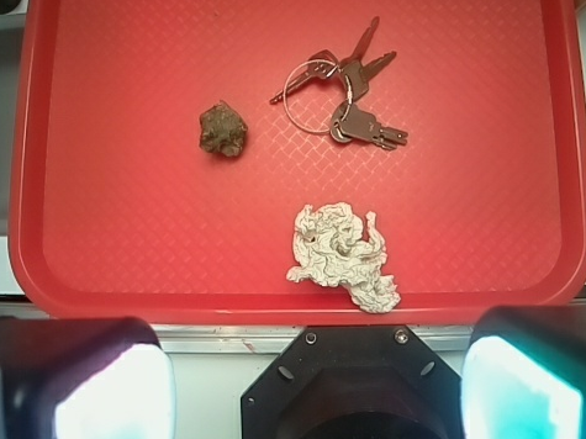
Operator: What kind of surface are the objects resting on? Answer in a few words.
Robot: A red textured tray
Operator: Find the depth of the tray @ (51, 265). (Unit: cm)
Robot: It's about 30 cm away.
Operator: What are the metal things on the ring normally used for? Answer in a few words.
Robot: Opening locks
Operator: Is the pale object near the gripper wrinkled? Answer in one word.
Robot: Yes
